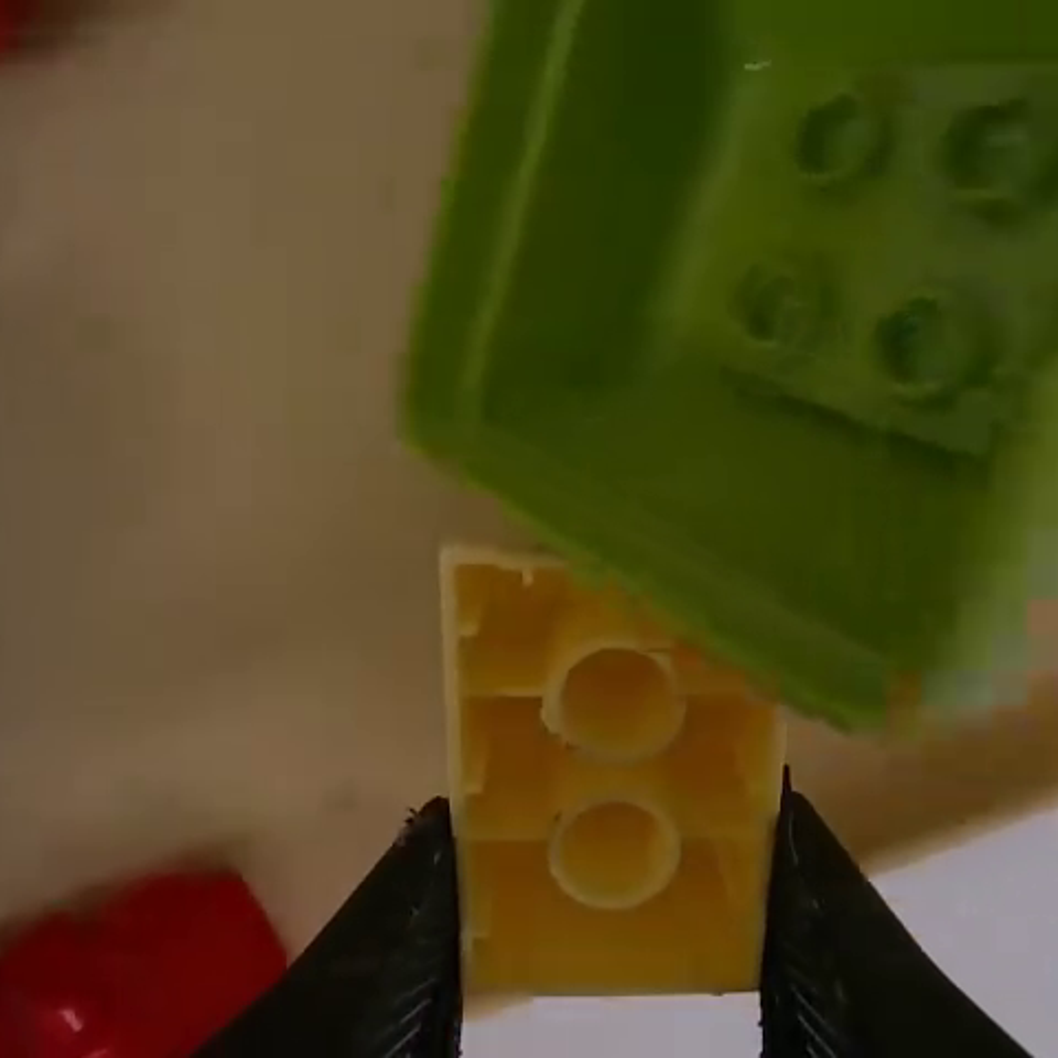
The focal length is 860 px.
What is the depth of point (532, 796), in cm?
8.7
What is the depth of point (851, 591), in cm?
6.9
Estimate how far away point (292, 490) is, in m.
0.11
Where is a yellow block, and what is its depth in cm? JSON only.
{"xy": [616, 774], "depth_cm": 8.8}
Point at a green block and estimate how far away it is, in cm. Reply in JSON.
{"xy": [746, 441], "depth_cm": 8.7}
